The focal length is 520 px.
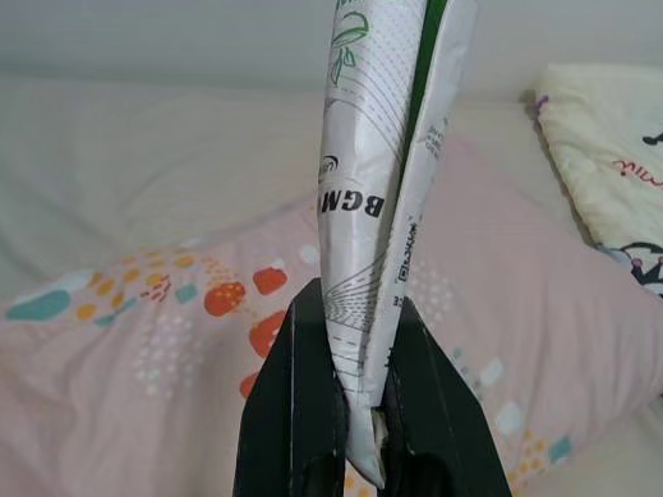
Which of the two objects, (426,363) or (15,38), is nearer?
(426,363)

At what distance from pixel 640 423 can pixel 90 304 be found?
557 mm

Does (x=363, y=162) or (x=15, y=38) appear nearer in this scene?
(x=363, y=162)

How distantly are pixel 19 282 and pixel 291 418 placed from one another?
61.5 centimetres

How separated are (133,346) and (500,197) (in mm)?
413

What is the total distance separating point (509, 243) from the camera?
529mm

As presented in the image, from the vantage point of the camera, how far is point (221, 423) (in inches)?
14.69

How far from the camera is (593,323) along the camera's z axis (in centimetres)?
50.1

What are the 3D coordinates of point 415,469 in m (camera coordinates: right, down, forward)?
(0.011, 0.029, 0.068)

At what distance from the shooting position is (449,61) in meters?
0.078

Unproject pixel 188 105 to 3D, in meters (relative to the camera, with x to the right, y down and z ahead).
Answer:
(-0.239, -0.238, 0.835)

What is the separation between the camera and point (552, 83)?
87.0 cm

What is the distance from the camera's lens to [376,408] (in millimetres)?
76

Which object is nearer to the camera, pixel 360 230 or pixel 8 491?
pixel 360 230

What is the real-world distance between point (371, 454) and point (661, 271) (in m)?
0.685

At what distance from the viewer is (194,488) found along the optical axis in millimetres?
351

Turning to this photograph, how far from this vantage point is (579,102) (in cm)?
84.5

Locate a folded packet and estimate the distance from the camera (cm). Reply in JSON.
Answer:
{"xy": [386, 182], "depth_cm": 7.5}
